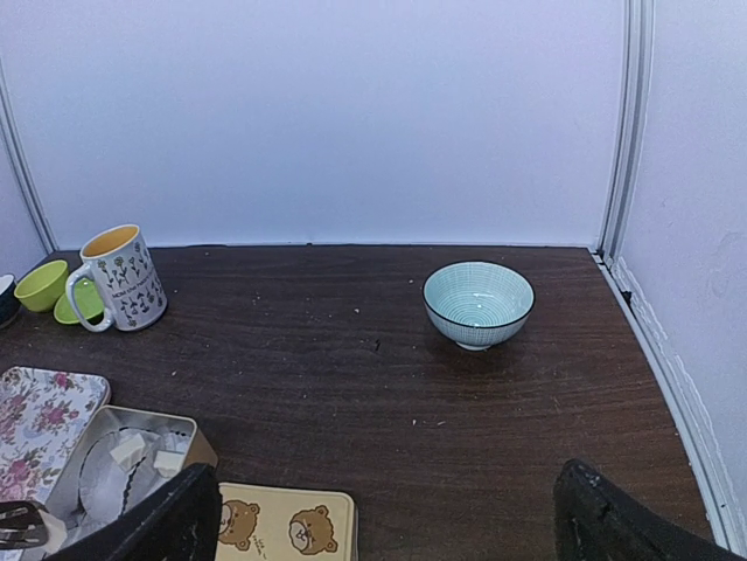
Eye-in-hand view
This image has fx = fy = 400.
What's the depth of the teal bowl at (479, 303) in this frame? (in centimeters) 41.9
Gripper needs to go left or right to reach the teal bowl? right
